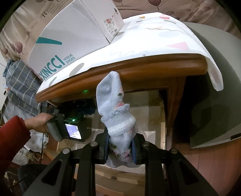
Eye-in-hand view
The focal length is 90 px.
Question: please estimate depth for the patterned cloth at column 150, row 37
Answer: Somewhere near 3.9 in.

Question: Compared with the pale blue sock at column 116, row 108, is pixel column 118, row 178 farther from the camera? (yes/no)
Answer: yes

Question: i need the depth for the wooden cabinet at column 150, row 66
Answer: The wooden cabinet at column 150, row 66 sits about 3.4 in away.

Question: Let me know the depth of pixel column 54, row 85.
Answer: Maybe 6.3 in.

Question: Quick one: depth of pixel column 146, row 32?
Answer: Around 4.6 in.

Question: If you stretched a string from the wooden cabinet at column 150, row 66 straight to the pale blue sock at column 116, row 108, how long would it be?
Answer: Approximately 2.2 in.

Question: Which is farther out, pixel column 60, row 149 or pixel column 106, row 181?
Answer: Pixel column 60, row 149 lies farther out.

